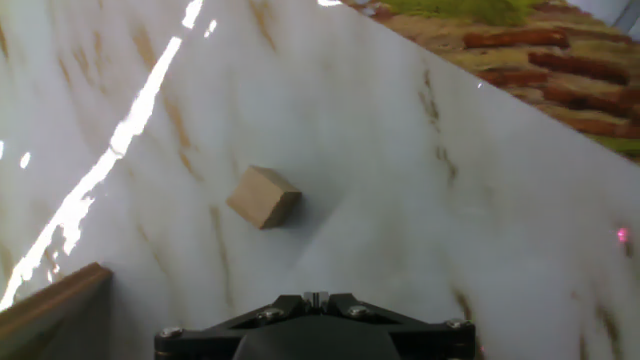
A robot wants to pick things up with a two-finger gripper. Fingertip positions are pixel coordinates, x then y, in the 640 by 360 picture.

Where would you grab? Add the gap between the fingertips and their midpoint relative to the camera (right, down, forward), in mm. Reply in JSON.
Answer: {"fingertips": [[242, 245], [298, 149]], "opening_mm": 76, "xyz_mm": [-36, 15, 308]}

